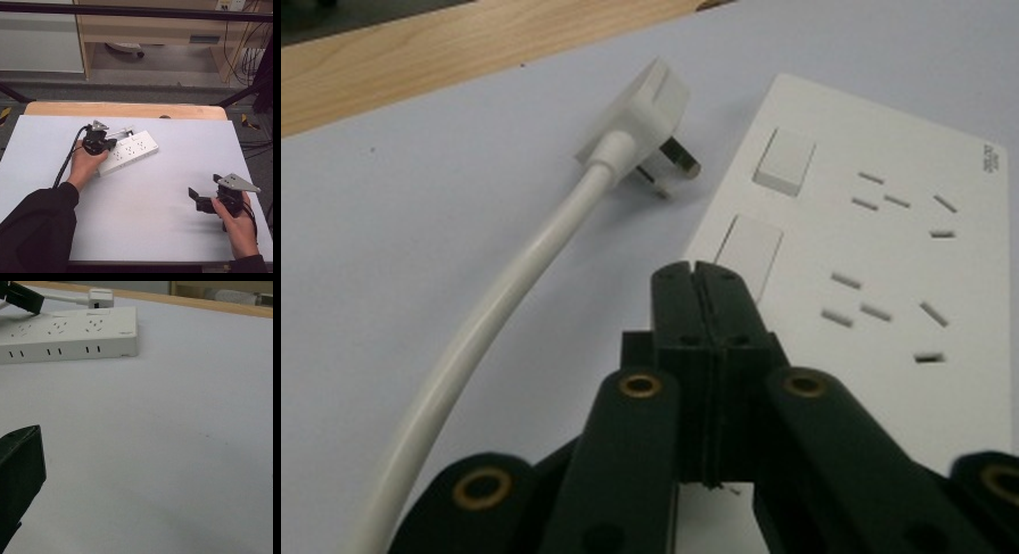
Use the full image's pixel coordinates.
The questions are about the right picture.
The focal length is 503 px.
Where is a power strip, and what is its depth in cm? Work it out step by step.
Position in the image: (888, 266)
Edges: (724, 180), (1007, 329)
Apparent size = sqrt((1007 - 724)^2 + (329 - 180)^2) = 320 px
Real size ≈ 8.4 cm
Distance from the camera = focal length * real size / apparent size = 503 * 8.4 / 320 = 13.2 cm
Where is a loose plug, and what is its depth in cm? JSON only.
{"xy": [641, 123], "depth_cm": 14.8}
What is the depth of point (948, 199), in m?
0.154
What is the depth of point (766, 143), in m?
0.160
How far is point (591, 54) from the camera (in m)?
0.222
